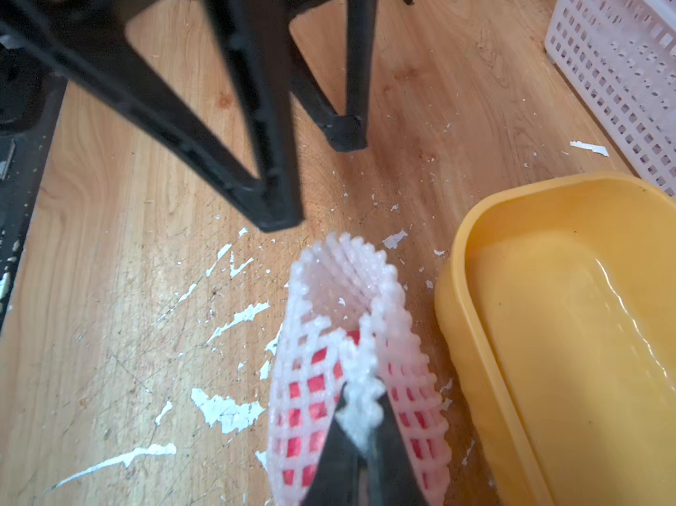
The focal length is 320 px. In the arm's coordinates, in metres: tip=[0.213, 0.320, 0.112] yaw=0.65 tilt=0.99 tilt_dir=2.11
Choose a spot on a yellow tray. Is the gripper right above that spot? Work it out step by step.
Yellow tray: pixel (643, 392)
Going straight down, the gripper lands at: (337, 403)
Error right in the picture ≈ 0.197 m
Error up in the picture ≈ 0.007 m
Picture right, in the arm's axes = (cos(yaw), sin(yaw)) = (cos(0.65), sin(0.65)) = (0.796, 0.605)
Picture up, in the arm's axes = (-sin(yaw), cos(yaw)) = (-0.605, 0.796)
Move = error right · picture right + error up · picture up = 0.197 · (0.796, 0.605) + 0.007 · (-0.605, 0.796) = (0.153, 0.125) m
New position = tip + move = (0.213, 0.320) + (0.153, 0.125) = (0.366, 0.445) m
Distance to move = √(0.153² + 0.125²) = 0.198 m
Lined up (within 0.02 m)? 0.198 ≥ 0.02, so no
